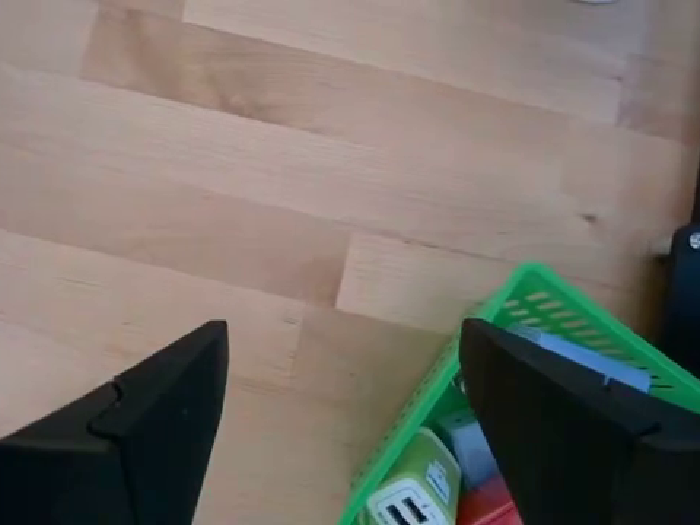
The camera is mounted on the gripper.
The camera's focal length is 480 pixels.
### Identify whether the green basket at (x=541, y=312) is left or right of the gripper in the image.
Right

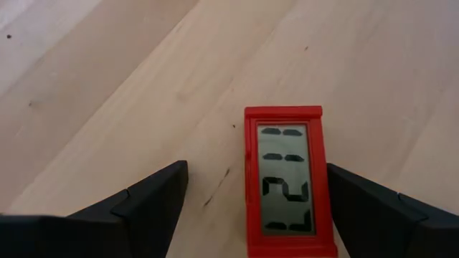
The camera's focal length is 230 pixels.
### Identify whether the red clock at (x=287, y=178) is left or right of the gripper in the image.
Right

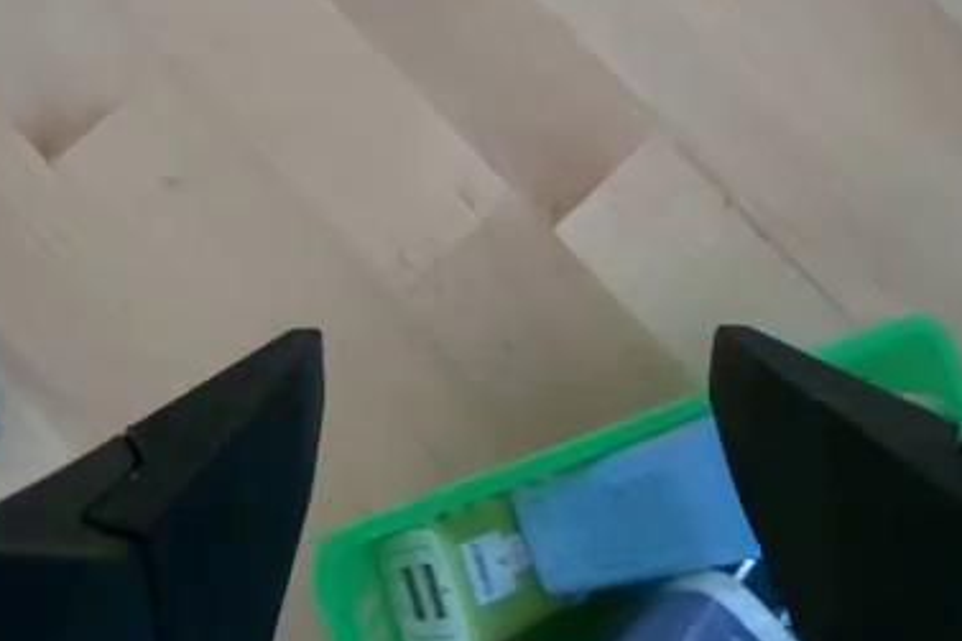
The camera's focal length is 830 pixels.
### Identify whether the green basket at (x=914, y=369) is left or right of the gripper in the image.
Right

